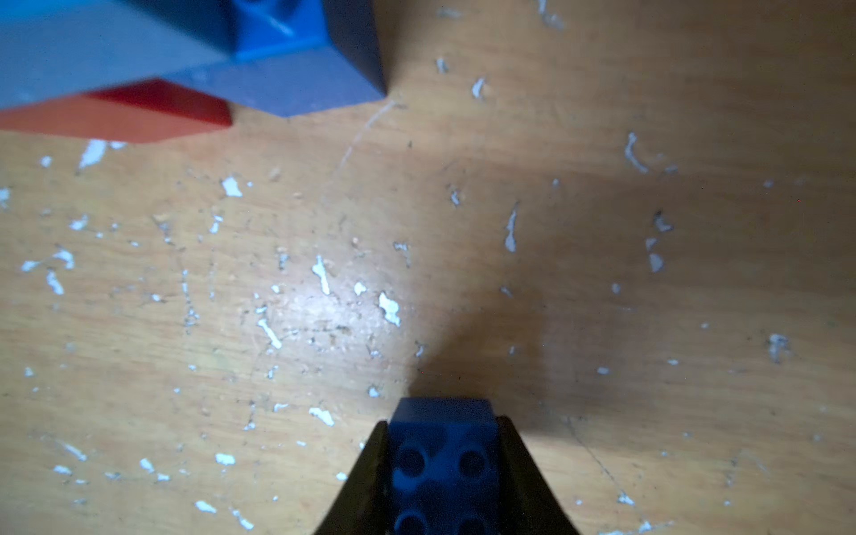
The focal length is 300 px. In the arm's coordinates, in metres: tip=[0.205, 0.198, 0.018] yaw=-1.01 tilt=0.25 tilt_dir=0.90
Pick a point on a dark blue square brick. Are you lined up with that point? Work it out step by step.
Dark blue square brick: at (445, 457)
Spot straight below the gripper: (434, 436)
Gap right in the picture ≈ 0.004 m
Gap up in the picture ≈ 0.006 m (measured parallel to the ground, though from here the point appears below the landing spot)
Picture right, in the arm's axes = (cos(yaw), sin(yaw)) = (cos(-1.01), sin(-1.01)) = (0.532, -0.847)
Picture up, in the arm's axes = (-sin(yaw), cos(yaw)) = (0.847, 0.532)
Move = gap right × picture right + gap up × picture up = 0.004 × (0.532, -0.847) + 0.006 × (0.847, 0.532) = (0.007, 0.000) m
Target = tip + move = (0.205, 0.198) + (0.007, 0.000) = (0.212, 0.198) m
Length of the move = √(0.007² + 0.000²) = 0.007 m
Lined up (within 0.02 m)? 0.007 < 0.02, so yes
